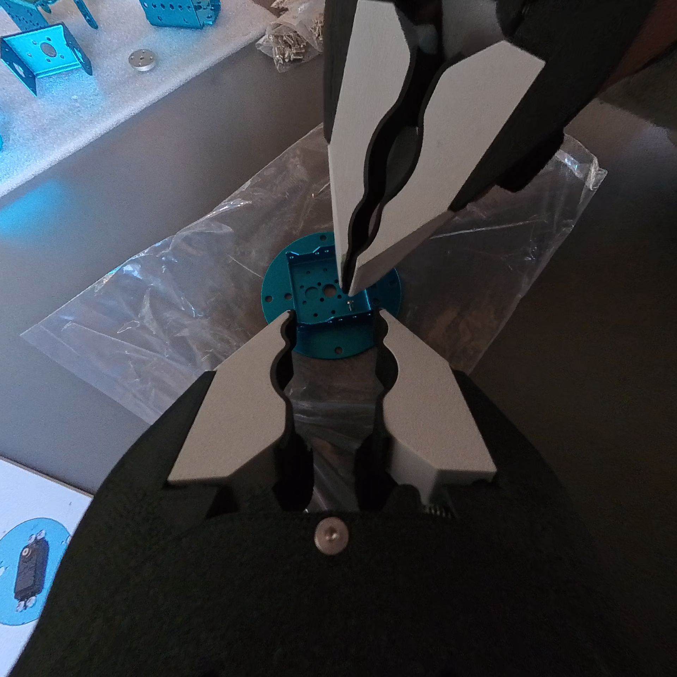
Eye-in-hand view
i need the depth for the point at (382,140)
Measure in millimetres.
109 millimetres

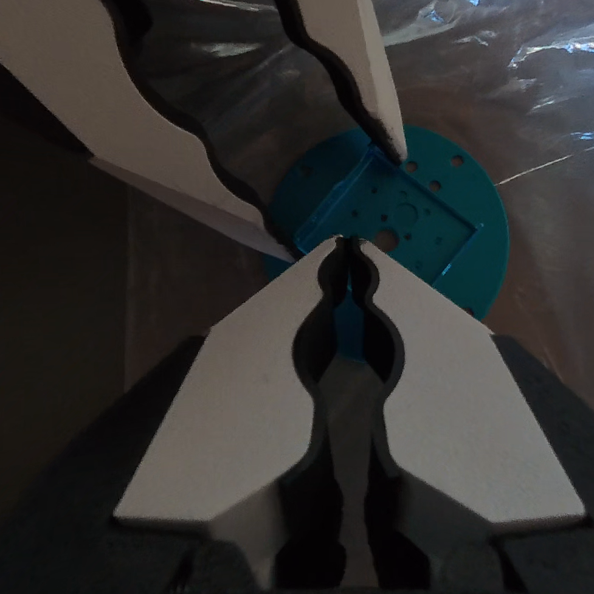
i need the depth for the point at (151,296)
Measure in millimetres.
175 millimetres

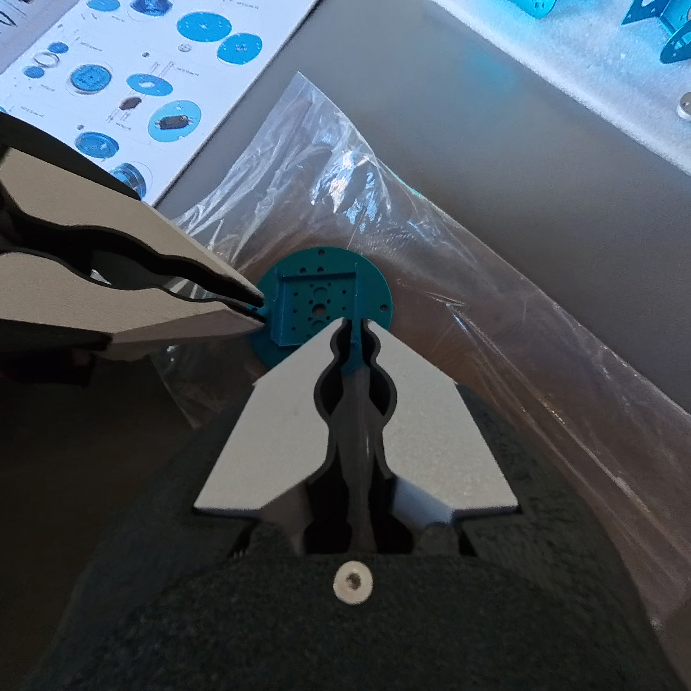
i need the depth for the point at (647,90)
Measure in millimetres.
192 millimetres

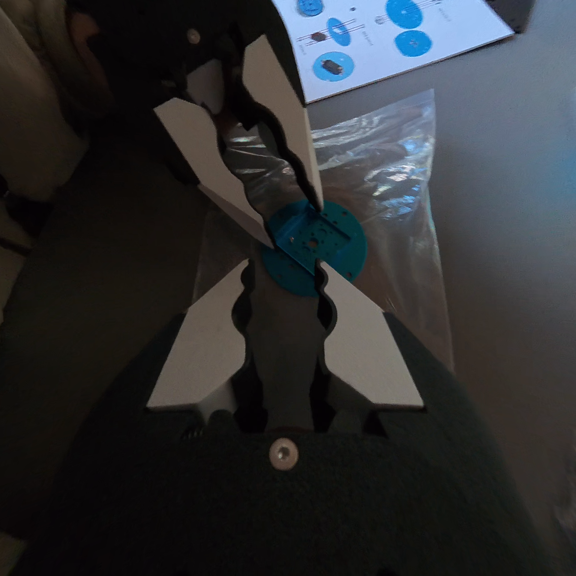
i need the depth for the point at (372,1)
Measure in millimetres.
254 millimetres

